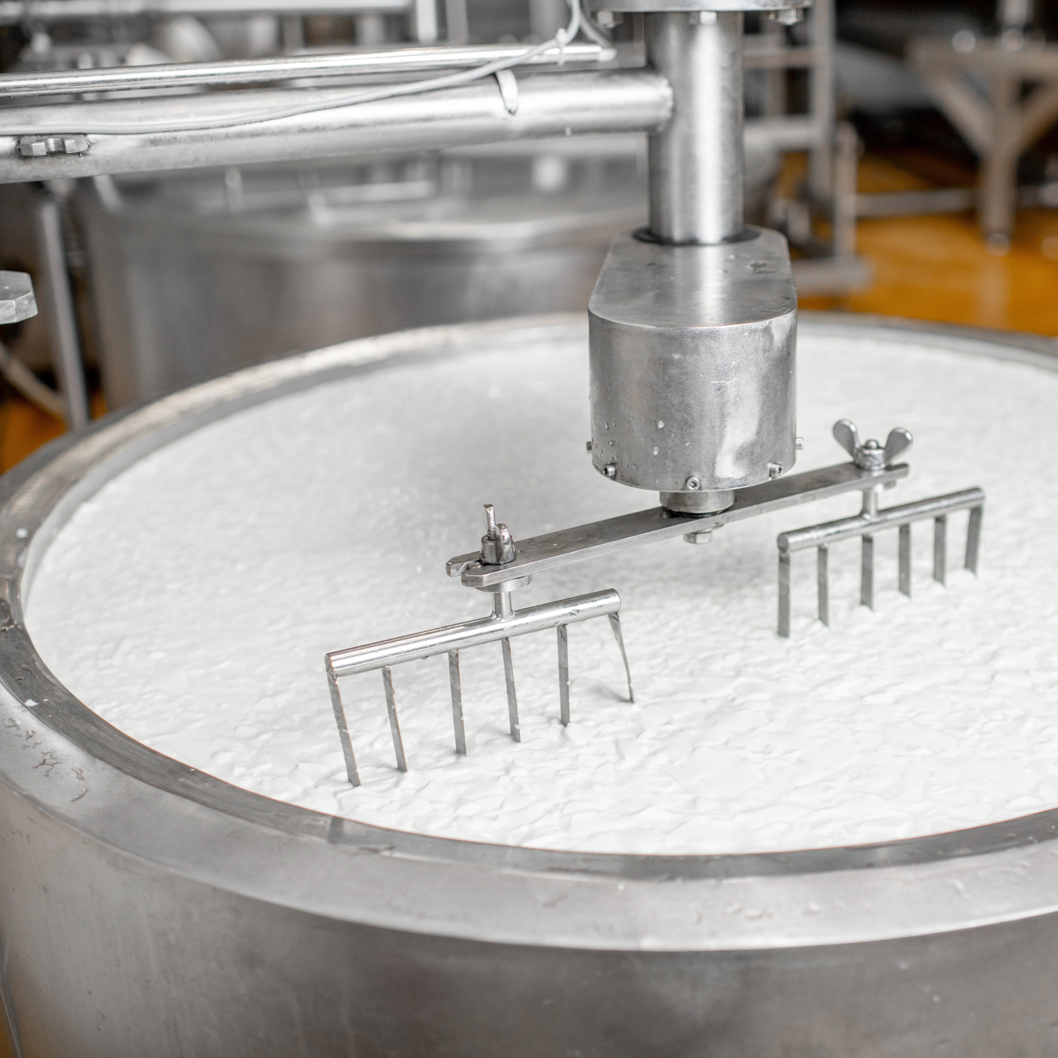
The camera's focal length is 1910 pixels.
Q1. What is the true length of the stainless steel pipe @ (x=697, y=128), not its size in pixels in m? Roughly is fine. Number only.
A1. 0.2

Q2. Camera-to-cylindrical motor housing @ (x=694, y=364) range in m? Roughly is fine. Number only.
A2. 1.6

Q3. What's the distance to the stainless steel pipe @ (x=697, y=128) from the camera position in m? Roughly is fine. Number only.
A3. 1.8

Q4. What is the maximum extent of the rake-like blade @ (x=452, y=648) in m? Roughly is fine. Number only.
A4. 0.3

